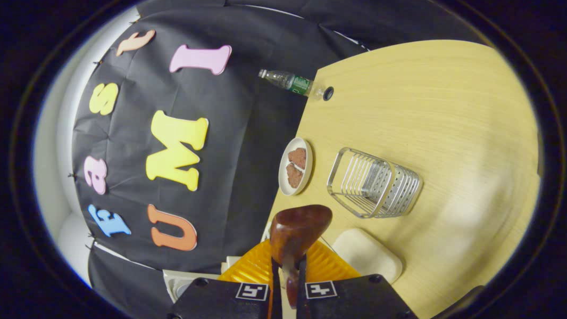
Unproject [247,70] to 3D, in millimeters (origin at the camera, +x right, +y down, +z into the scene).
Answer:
(-159, -442, 644)

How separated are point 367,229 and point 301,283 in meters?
0.233

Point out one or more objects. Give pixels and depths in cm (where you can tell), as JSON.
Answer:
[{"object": "plastic bottle", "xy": [290, 81], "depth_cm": 46.8}, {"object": "wire chopstick holder", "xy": [375, 182]}, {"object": "wooden spoon", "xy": [299, 230], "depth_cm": 7.2}, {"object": "wooden table", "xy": [449, 112]}]

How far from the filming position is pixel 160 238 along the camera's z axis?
700mm

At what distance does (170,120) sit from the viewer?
63.5 centimetres

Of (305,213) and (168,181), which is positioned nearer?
(305,213)

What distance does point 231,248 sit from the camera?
31.52 inches

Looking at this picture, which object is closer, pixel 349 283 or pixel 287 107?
pixel 349 283

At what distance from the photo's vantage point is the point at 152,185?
66.6cm

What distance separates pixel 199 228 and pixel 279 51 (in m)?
1.063

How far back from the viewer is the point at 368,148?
292 millimetres

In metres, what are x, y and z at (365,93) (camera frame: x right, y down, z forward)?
(0.177, -0.165, 0.319)

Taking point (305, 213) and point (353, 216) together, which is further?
point (353, 216)

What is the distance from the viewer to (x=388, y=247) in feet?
0.618

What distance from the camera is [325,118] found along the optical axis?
1.515 feet

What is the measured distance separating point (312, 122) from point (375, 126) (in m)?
0.272

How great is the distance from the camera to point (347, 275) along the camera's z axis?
68 millimetres

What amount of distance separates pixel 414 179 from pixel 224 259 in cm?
103.5
